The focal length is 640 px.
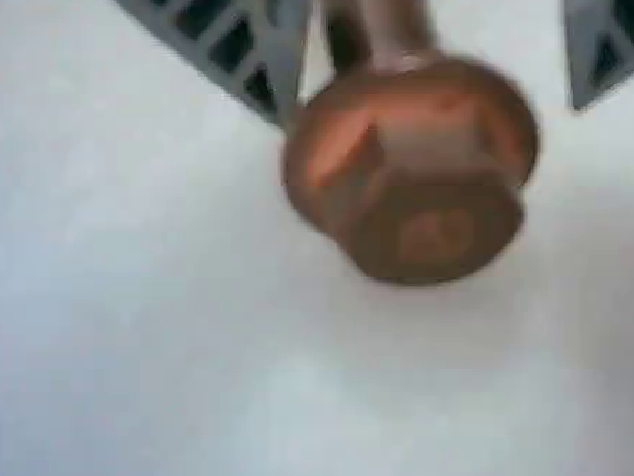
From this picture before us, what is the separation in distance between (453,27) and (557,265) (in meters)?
0.060

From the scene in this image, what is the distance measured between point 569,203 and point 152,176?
9.2 cm

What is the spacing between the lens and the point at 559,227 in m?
0.141

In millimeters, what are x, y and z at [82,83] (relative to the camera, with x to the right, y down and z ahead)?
(-49, -32, 137)

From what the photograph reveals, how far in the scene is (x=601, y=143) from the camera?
0.130 metres

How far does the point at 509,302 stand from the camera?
6.03 inches

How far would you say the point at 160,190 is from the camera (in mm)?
149

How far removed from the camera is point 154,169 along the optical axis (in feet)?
0.478

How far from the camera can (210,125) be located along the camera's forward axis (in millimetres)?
138

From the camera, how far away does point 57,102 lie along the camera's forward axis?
140 mm

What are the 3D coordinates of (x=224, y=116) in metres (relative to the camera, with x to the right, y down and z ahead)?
(-0.019, -0.026, 0.137)

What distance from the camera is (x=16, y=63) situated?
136 millimetres
